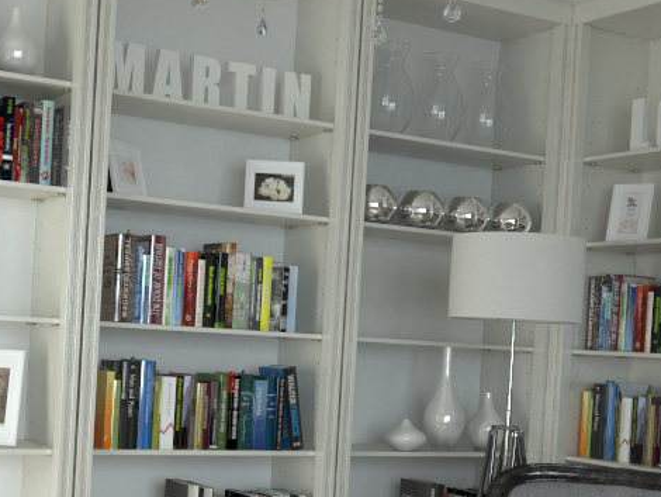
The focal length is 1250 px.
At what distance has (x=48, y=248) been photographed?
402 cm

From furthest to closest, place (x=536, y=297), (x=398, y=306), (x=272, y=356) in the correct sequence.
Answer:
1. (x=398, y=306)
2. (x=272, y=356)
3. (x=536, y=297)

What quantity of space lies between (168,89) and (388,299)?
4.23ft

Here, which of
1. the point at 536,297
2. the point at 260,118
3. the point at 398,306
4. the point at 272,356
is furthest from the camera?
the point at 398,306

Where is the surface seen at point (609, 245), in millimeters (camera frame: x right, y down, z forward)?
(1033, -5, 4756)

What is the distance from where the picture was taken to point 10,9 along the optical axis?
412cm

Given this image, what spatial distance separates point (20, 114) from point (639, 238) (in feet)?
7.63

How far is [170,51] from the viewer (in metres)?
4.20

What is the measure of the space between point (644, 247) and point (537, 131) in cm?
64

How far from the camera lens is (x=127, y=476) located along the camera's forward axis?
4.28 metres

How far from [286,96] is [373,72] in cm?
48

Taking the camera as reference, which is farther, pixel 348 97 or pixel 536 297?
pixel 348 97

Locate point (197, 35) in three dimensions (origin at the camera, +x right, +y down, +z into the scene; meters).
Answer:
(-0.48, -0.75, 4.50)

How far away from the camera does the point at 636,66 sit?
511 cm

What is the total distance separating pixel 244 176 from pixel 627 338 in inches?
60.9

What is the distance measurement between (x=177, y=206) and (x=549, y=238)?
46.9 inches

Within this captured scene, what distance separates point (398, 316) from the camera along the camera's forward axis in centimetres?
494

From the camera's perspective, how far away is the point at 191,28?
4.49m

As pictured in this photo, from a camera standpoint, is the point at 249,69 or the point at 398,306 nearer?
the point at 249,69

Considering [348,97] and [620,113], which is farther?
[620,113]

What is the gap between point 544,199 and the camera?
194 inches

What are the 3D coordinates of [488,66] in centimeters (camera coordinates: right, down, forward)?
(61, -70, 499)

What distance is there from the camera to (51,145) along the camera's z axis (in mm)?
3841
